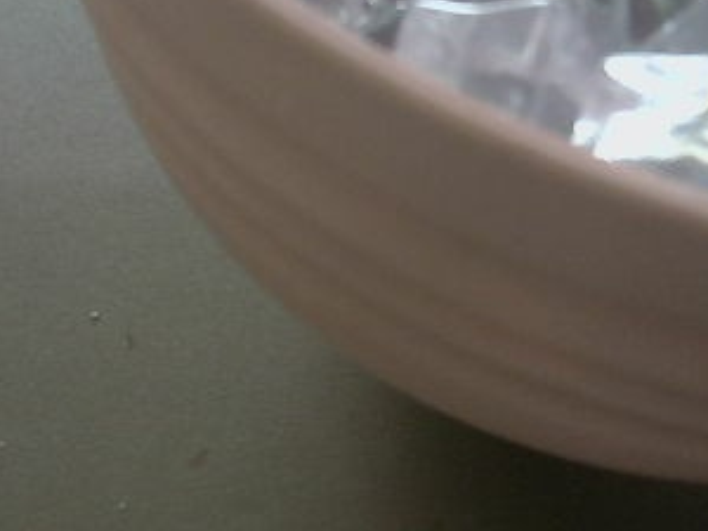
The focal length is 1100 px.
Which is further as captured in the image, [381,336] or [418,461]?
[418,461]

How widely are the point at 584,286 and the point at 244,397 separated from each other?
0.395 feet

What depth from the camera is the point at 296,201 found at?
11.7cm

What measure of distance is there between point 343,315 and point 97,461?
0.091 m

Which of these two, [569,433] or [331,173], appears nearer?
[331,173]

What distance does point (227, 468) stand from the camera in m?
0.205

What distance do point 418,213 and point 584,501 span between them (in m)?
0.114

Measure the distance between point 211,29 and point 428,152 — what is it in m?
0.025

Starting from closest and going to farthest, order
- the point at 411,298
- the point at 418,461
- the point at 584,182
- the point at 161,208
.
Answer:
the point at 584,182 < the point at 411,298 < the point at 418,461 < the point at 161,208

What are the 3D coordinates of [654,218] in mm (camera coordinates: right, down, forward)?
(25, -4, 91)

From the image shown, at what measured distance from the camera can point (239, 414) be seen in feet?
0.691

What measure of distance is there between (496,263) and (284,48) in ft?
0.095

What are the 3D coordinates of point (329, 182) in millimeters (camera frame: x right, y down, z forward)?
(-2, -8, 110)

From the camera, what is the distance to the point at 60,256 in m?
0.229

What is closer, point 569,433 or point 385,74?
point 385,74

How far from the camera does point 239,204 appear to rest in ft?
0.423

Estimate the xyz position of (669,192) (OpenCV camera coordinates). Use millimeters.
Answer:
(26, -6, 90)

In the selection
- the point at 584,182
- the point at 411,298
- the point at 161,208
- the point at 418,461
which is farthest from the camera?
the point at 161,208

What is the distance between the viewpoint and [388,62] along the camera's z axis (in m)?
0.092

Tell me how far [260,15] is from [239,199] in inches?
1.39

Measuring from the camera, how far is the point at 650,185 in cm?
8.9

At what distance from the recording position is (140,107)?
139mm

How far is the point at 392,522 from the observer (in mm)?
200
